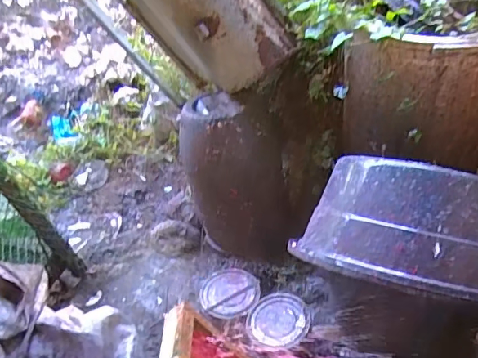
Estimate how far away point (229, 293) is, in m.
1.317
